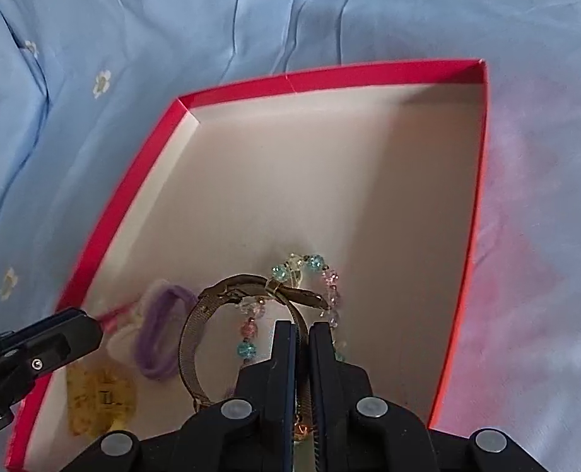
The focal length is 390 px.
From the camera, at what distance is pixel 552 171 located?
5.46 inches

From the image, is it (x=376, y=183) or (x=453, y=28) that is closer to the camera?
(x=376, y=183)

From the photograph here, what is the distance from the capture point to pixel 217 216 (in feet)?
0.720

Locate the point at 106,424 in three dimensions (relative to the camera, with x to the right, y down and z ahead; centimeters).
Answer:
(-9.3, 9.5, 16.3)

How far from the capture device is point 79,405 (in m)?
0.165

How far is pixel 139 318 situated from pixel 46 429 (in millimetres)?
112

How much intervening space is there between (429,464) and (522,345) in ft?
0.251

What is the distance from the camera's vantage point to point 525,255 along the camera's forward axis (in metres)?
0.130

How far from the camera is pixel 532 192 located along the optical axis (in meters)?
0.140

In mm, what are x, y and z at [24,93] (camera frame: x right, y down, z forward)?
(-510, -270, 581)

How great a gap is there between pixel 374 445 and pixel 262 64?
32.2 cm

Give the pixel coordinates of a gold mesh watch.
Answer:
(195, 333)

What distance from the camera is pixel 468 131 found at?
0.166 metres

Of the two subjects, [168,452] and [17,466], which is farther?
[17,466]

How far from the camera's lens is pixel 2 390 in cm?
11.3

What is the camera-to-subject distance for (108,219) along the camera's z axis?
23.2cm

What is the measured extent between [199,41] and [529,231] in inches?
15.51

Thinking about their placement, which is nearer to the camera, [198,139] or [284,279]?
[284,279]
